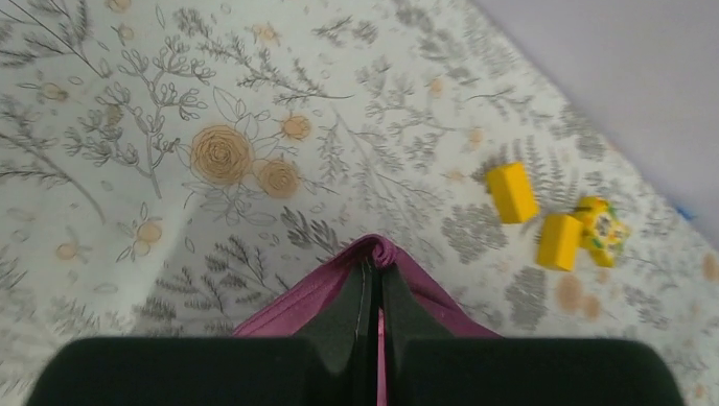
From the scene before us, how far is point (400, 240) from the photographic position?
0.36 m

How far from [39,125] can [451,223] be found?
0.954ft

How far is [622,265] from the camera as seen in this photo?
0.49m

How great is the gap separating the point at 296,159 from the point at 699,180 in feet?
1.51

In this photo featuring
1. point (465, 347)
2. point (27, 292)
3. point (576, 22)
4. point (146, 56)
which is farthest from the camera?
point (576, 22)

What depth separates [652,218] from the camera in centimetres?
52.1

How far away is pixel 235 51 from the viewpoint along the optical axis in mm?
308

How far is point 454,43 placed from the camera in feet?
1.29

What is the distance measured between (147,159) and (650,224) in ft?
1.76

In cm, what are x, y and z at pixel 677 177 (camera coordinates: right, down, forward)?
(37.0, -2.9, 49.8)

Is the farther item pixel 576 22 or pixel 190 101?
pixel 576 22

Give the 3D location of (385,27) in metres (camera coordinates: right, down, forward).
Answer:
(0.021, -0.141, 0.363)

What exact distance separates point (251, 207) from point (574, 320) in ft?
1.13

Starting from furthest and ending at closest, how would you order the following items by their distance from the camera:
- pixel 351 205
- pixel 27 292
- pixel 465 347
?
pixel 351 205
pixel 27 292
pixel 465 347

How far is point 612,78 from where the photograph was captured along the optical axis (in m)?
0.41

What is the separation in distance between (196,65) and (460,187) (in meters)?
0.23

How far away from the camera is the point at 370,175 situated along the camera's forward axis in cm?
34.8

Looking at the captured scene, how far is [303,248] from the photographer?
320mm

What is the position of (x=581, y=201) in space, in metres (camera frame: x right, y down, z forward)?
(0.233, -0.001, 0.457)

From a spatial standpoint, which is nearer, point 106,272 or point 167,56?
point 106,272

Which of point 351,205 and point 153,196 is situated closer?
point 153,196

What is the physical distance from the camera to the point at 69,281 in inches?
10.14

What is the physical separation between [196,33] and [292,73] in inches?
2.59
